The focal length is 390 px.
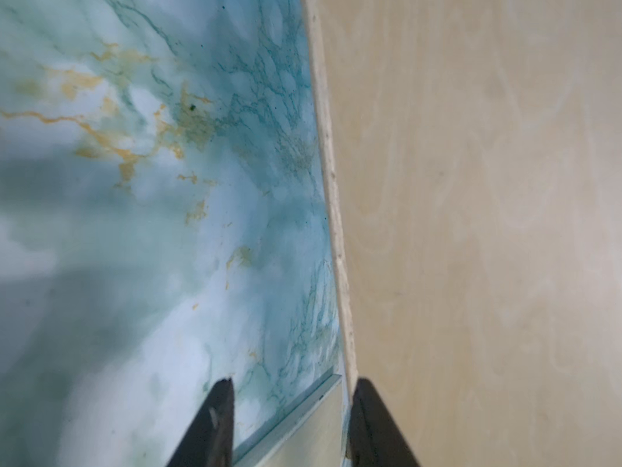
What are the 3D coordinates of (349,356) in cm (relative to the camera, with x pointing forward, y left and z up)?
(12.5, -1.1, -3.4)

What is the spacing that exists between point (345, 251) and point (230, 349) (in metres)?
0.08

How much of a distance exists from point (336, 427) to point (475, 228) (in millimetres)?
239

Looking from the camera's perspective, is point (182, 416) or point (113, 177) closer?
point (113, 177)

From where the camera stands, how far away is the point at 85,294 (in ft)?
0.29

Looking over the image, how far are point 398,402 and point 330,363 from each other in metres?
0.19

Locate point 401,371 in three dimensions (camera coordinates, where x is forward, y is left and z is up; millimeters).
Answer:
(128, -27, -38)

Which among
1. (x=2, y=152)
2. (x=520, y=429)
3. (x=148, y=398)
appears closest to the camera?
(x=2, y=152)

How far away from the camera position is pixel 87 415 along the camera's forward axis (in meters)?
0.09

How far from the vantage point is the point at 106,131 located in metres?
0.09

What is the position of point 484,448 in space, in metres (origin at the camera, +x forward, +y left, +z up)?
(0.143, -0.057, -0.065)

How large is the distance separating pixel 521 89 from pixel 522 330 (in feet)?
0.21

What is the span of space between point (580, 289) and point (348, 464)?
1.057 ft

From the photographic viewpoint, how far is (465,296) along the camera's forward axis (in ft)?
0.38

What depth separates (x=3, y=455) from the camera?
75 millimetres

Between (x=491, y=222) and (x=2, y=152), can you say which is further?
(x=491, y=222)

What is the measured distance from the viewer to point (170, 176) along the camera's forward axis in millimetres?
116

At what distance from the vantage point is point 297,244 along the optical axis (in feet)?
0.78

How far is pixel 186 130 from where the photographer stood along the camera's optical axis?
0.12 metres

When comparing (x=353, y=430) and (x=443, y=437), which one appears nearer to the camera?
(x=353, y=430)

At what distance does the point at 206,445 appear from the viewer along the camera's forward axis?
7.6 centimetres

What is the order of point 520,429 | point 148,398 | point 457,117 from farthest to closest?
point 520,429
point 148,398
point 457,117

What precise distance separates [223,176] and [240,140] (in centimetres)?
2.1
